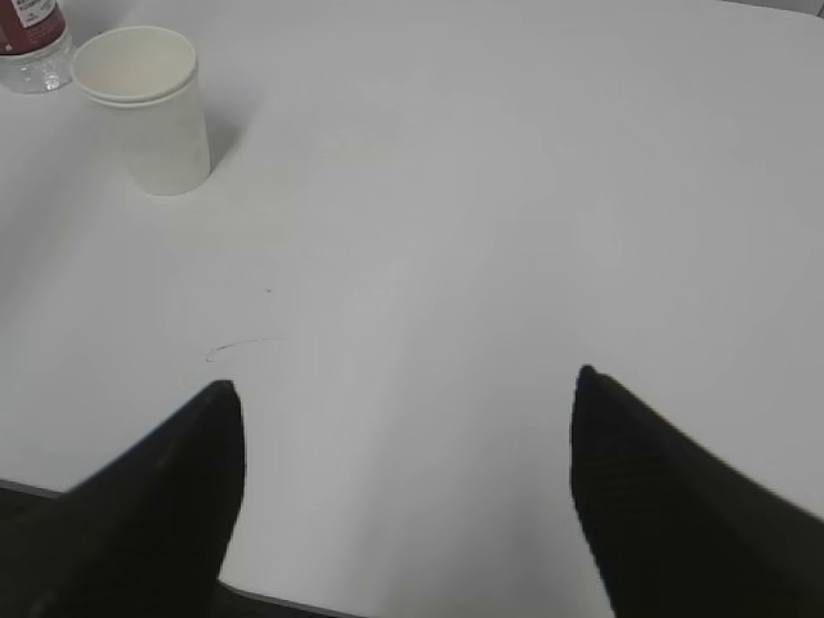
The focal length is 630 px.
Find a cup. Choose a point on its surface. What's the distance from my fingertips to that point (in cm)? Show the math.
Where the fingertips would meet: pixel (408, 417), depth ≈ 12.1 cm
Cup: pixel (147, 108), depth ≈ 37.4 cm
Forward = object depth - fingertip depth = 37.4 - 12.1 = 25.3 cm
Right of the fingertips ≈ -15.6 cm
Down from the fingertips ≈ -12.9 cm
Distance = √(forward² + right² + down²) = √(25.3² + (-15.6)² + (-12.9)²) = 32.4 cm
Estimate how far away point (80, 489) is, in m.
0.081
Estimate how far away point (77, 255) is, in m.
0.410
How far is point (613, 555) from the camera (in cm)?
10.2
